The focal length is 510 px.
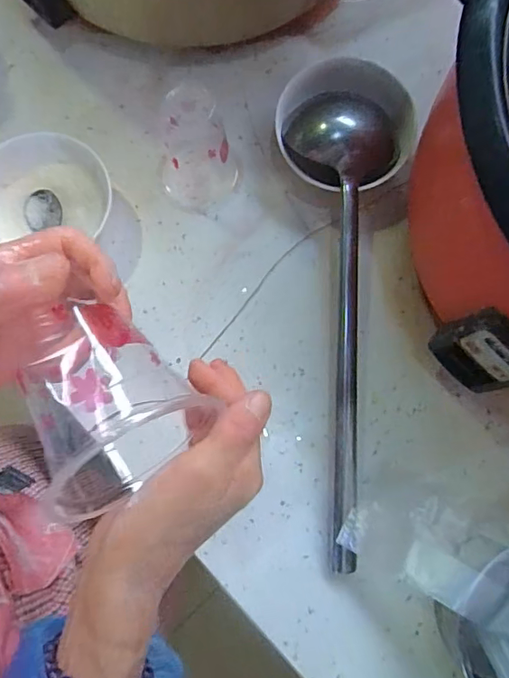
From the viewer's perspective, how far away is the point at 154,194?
55.9 centimetres

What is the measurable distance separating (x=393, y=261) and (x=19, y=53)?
492 mm

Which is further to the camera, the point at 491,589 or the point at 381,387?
the point at 381,387

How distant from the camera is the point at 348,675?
47.4cm

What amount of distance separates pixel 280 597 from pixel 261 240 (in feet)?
1.19

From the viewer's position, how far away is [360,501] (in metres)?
0.48

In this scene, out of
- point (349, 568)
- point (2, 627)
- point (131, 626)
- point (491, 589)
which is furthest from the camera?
point (349, 568)

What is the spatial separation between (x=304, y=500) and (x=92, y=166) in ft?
1.32

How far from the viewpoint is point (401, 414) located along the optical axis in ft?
1.70

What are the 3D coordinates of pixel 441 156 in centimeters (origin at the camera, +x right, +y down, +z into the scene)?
(17.4, -17.0, 47.0)

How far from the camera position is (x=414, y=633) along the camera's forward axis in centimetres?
48.0

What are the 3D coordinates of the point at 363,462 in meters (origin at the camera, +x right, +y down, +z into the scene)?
(0.108, 0.123, 0.501)

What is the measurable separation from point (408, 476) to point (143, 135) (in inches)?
18.09

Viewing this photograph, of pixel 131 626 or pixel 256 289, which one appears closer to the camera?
pixel 131 626

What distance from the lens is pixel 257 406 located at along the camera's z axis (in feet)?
0.95

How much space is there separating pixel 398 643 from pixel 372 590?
0.171ft

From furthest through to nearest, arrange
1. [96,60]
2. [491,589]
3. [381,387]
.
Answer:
[96,60]
[381,387]
[491,589]

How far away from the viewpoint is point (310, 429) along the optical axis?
0.51 m

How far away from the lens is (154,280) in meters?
0.54

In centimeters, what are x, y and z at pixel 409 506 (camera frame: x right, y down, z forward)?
(14.1, 15.2, 45.9)

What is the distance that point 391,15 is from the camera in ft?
1.92

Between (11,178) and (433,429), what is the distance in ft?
1.66

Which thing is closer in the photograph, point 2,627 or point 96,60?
point 2,627
